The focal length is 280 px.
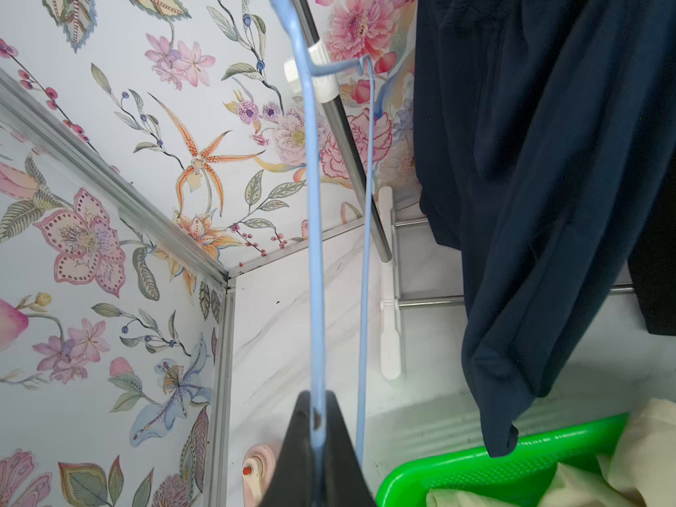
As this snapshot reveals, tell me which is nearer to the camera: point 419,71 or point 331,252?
point 419,71

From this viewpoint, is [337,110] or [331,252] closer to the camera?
[337,110]

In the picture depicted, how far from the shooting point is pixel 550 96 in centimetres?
14.1

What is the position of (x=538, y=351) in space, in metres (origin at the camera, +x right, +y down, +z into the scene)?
(0.180, 0.082, 0.273)

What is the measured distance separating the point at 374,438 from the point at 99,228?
0.56 m

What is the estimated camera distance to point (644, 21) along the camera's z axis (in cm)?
11.0

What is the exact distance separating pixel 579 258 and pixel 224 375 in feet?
2.02

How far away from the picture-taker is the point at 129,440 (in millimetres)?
426

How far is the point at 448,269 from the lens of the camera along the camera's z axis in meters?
0.54

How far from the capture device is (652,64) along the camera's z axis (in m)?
0.12

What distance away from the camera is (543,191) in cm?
16.7

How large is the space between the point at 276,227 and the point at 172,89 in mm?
331

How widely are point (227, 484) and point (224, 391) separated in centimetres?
15.6

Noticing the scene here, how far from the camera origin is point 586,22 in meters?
0.12

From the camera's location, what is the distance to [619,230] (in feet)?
0.60

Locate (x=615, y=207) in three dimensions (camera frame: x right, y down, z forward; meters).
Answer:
(0.158, -0.025, 0.173)

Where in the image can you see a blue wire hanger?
(313, 220)

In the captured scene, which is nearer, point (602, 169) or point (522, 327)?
point (602, 169)
